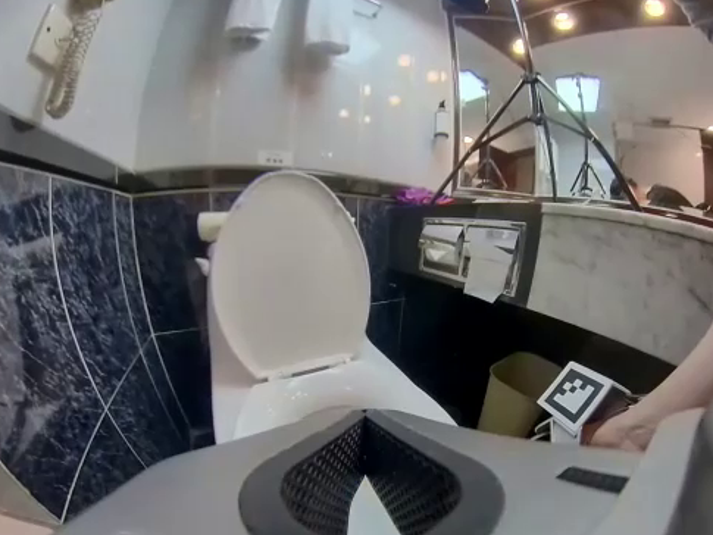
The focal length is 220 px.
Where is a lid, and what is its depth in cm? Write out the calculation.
Position in the image: (288, 257)
Endpoints: (211, 290), (365, 254)
Apparent span = sqrt((365 - 211)**2 + (290 - 254)**2) = 158 px
Actual span ~ 34.9 cm
Distance from the camera = focal length * actual span / apparent span = 220 * 34.9 / 158 = 48.6 cm
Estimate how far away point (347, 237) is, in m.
0.522
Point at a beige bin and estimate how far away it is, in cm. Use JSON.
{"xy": [521, 378], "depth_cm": 72.0}
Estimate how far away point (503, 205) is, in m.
0.427
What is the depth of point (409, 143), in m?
0.749
